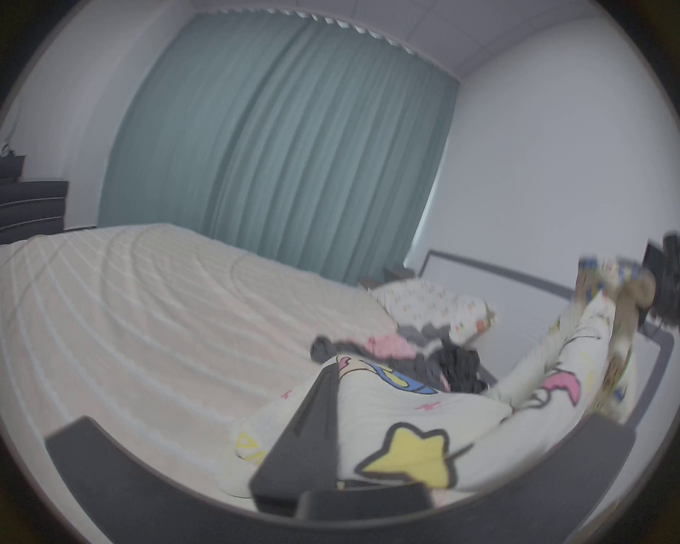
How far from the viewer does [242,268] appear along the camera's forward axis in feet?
2.723

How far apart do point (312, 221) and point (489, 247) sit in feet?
4.069

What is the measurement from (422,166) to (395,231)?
679mm

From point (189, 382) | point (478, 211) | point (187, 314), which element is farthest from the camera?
point (478, 211)

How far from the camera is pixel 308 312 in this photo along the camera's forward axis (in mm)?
676

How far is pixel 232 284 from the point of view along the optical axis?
63.7 cm

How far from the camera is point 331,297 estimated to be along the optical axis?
3.067ft

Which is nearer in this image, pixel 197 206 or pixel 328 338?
pixel 328 338

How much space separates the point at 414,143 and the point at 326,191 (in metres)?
0.951

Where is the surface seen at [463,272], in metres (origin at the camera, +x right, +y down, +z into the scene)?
(0.712, 0.006, 0.921)

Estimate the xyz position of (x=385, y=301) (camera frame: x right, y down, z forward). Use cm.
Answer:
(27.5, 17.2, 104.9)

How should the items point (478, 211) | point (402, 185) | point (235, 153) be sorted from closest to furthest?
point (478, 211), point (235, 153), point (402, 185)

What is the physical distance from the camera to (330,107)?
4.011 ft

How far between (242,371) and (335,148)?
157.0cm

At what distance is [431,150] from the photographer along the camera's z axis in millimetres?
1427

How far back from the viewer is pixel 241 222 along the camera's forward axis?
136.5 centimetres

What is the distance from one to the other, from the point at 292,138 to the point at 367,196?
0.781 m

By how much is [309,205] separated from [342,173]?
38.1 cm

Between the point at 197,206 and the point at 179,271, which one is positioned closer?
the point at 179,271

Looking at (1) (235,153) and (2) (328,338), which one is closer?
(2) (328,338)

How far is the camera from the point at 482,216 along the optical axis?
2.949 feet

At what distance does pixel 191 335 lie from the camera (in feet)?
1.090

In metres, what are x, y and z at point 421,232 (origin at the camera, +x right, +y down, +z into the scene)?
(0.748, -0.358, 1.557)
